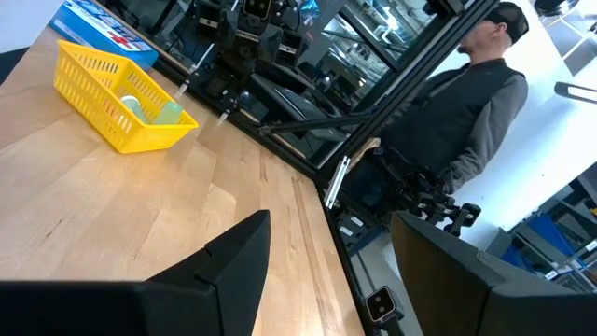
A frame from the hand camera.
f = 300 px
gripper lateral delta to the yellow basket at (88, 91) (millimetres) = left by 280
fingertip plane to the yellow basket at (88, 91) (millimetres) = 291
Wrist image vertical direction from the gripper's centerline for the yellow basket at (88, 91) = up
